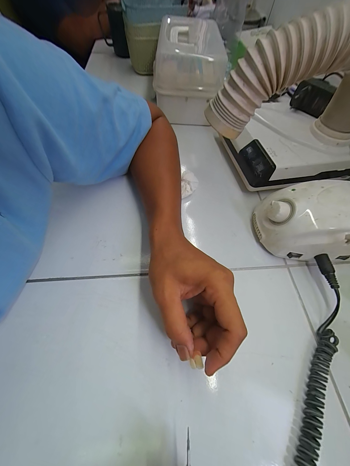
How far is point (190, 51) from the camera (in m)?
0.378
